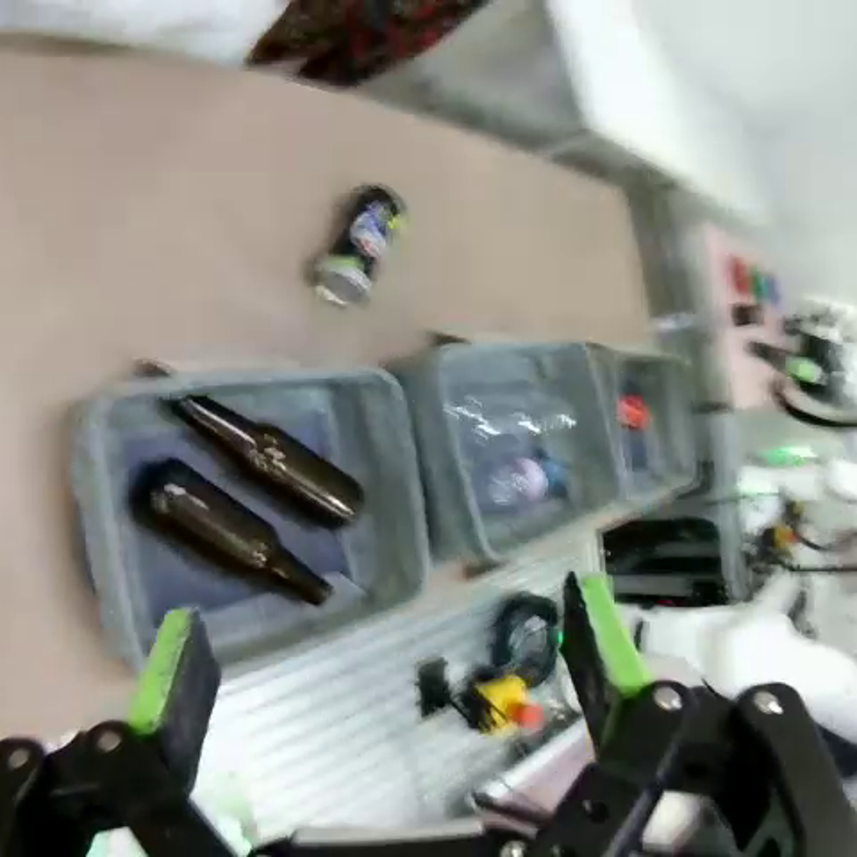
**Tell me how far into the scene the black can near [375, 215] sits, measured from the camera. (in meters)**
Roughly 0.642 m

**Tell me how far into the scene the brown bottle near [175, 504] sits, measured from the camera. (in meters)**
Roughly 0.482 m

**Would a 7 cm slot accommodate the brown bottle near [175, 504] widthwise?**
Yep

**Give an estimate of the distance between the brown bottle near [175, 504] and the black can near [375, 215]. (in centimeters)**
Roughly 36.0 cm

